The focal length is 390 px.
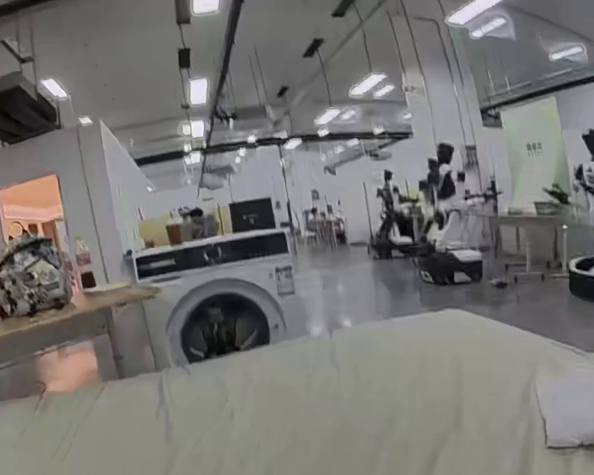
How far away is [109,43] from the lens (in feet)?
21.286

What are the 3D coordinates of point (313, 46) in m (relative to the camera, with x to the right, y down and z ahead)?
(0.490, -4.186, 8.162)

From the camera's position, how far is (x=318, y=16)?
25.274 ft

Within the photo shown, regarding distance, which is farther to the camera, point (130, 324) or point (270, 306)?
point (270, 306)

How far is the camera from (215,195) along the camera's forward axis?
7.870 meters

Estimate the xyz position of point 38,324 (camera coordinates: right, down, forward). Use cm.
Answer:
(-72.2, 20.9, 91.9)

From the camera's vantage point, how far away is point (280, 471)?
436 millimetres

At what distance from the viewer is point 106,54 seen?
21.506 feet

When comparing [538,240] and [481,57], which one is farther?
[481,57]

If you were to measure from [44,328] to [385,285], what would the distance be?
436.5 cm

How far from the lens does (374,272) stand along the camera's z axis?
5831 mm

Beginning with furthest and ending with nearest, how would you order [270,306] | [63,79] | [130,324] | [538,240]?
[63,79] > [538,240] > [270,306] > [130,324]

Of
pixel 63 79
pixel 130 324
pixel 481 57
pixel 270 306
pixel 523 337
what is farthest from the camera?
pixel 481 57

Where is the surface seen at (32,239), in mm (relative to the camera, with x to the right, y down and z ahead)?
(-896, -42, 1159)

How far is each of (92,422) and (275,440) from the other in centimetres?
37.2

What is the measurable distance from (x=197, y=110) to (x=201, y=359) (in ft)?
24.366

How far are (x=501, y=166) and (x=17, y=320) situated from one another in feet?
24.138

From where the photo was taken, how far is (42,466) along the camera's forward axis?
450 mm

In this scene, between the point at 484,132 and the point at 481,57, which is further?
the point at 481,57

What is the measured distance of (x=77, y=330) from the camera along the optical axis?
1062 mm

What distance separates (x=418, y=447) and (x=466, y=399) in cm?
16.4

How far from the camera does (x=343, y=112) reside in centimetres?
823.8

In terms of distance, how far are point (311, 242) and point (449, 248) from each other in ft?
12.592
